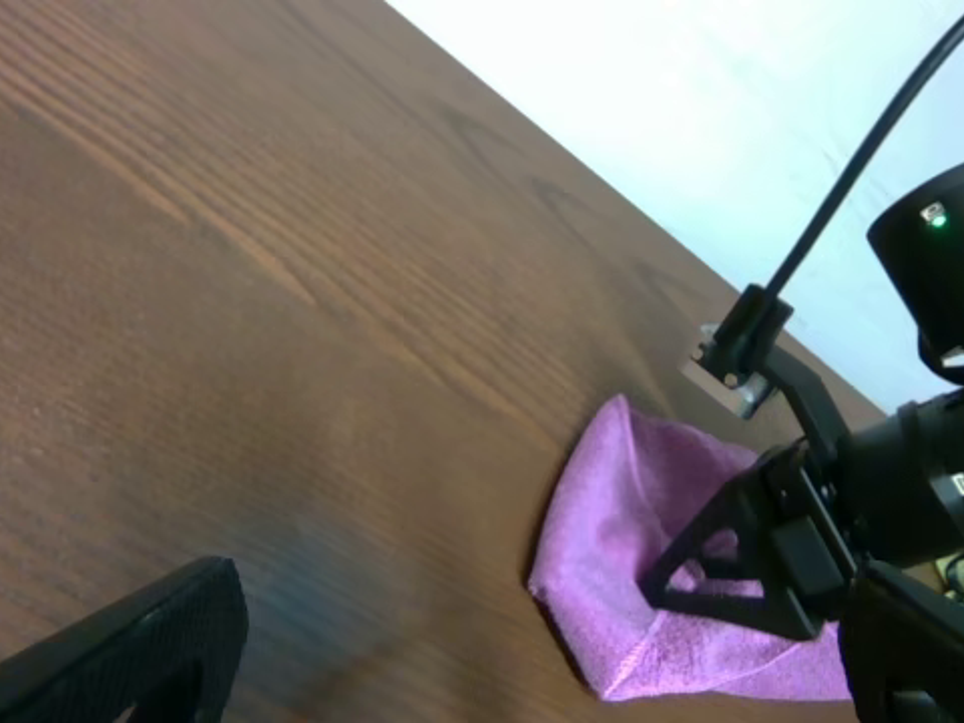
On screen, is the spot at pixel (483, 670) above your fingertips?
no
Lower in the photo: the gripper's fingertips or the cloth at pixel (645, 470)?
the gripper's fingertips
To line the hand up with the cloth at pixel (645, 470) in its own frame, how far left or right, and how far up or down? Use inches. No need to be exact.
2 right, then 6 down
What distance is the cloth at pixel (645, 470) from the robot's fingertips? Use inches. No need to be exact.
11
